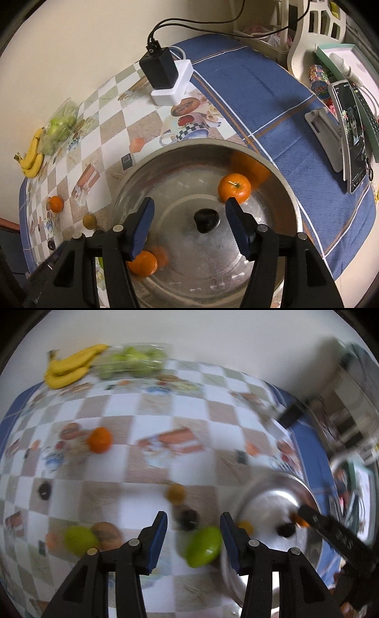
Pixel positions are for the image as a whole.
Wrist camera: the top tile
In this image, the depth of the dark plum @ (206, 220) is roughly 5.8 inches.
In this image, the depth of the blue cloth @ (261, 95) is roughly 8.3 inches.
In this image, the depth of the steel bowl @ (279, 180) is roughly 5.2 inches.
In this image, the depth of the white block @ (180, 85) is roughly 9.0 inches.
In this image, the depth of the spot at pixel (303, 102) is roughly 7.4 inches.
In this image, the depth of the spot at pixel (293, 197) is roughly 4.8 inches.
